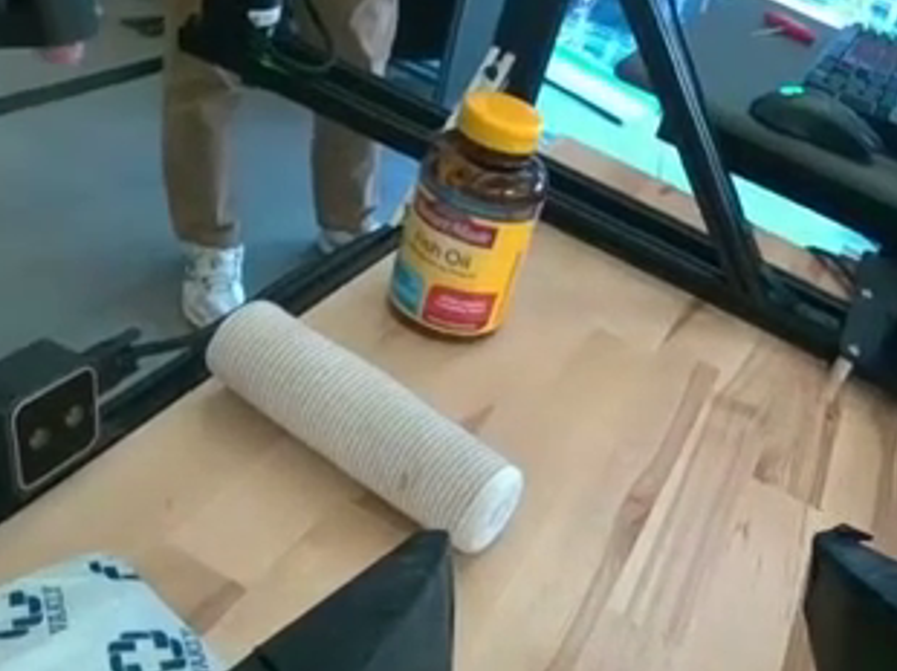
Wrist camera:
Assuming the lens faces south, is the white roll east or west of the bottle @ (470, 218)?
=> East.
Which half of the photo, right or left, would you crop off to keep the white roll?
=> Right.
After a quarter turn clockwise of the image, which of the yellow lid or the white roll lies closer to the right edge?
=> The yellow lid.
